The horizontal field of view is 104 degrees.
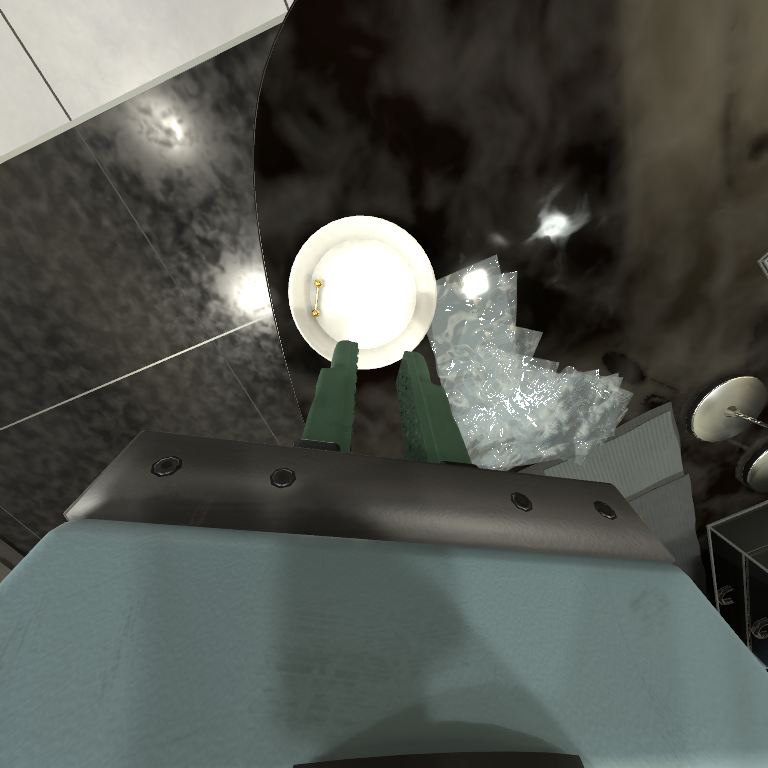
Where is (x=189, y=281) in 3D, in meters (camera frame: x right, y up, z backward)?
(-0.594, 0.313, -0.907)

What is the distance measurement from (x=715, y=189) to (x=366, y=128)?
0.262 m

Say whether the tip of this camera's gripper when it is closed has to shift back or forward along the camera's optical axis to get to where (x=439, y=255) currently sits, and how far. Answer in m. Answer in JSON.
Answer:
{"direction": "forward", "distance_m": 0.073}

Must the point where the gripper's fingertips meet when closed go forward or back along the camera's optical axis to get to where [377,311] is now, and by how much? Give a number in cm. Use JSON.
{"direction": "forward", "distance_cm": 8.1}

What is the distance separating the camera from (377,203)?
209 millimetres

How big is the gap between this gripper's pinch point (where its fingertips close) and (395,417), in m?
0.131

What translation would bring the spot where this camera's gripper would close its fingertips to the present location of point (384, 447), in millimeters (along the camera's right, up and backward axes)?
(4, -72, -135)

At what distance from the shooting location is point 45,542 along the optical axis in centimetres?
4.1

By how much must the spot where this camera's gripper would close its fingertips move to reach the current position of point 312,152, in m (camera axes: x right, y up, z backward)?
(-0.044, 0.141, -0.043)

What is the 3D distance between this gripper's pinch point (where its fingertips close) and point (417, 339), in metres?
0.083

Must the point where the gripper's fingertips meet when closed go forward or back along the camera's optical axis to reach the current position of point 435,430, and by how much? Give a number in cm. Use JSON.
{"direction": "back", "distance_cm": 5.4}

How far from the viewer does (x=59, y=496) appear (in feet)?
3.804

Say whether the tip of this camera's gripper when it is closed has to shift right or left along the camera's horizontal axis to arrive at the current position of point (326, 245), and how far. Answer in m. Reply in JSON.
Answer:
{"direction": "left", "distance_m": 0.037}

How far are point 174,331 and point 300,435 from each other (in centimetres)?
54.2

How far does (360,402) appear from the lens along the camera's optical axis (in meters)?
0.267

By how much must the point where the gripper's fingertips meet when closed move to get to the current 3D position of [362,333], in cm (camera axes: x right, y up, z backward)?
(-1.4, 3.0, -8.6)

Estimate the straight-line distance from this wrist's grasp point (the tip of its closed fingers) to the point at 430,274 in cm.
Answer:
9.5

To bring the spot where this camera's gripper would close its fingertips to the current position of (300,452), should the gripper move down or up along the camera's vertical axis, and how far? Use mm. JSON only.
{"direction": "down", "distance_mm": 25}

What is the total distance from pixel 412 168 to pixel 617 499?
8.73 inches

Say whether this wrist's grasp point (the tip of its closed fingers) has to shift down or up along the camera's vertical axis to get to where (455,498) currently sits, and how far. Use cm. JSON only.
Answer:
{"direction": "down", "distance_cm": 3.4}
